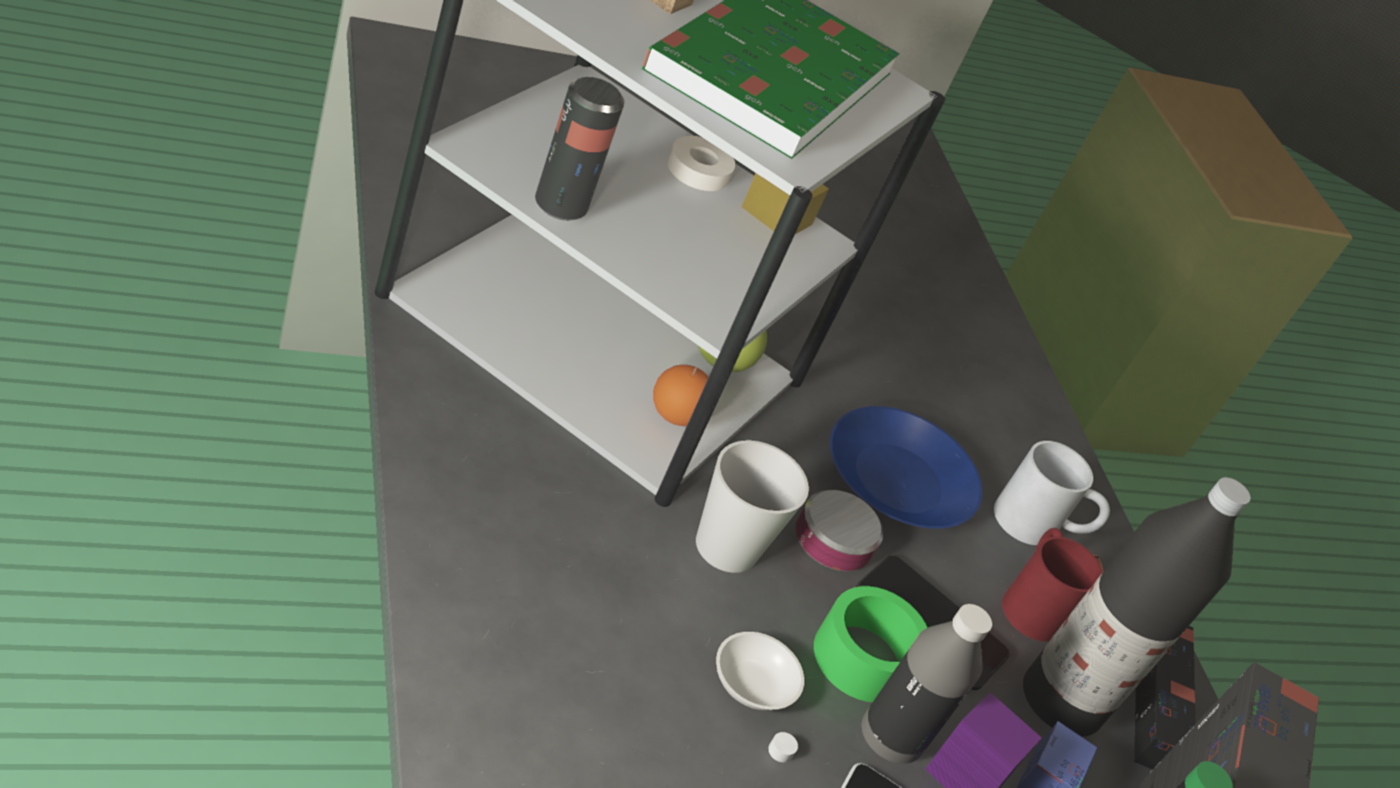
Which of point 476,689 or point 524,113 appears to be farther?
point 524,113

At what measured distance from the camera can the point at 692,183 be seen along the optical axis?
1555 mm

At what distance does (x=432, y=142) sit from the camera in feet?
4.816

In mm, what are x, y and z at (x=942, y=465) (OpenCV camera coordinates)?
(269, 79, 1670)

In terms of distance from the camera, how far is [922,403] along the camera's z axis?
69.06 inches

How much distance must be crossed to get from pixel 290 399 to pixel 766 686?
3.772 ft

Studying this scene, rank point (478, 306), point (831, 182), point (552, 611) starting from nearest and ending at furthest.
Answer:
1. point (552, 611)
2. point (478, 306)
3. point (831, 182)

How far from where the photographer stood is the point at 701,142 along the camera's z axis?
158.8 cm

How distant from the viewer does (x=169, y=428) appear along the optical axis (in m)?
2.152

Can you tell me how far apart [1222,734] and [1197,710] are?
0.268 metres

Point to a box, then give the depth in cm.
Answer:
[1165,703], 146.7 cm

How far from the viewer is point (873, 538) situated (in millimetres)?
1512

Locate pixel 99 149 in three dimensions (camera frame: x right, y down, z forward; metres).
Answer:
(-1.008, -0.410, 2.531)

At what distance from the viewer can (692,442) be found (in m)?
1.439

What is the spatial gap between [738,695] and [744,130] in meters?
0.494

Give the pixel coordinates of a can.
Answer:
[579,148]

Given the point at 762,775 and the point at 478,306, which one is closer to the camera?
the point at 762,775

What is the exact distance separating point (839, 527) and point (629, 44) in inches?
20.32

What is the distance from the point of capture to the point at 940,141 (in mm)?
3483
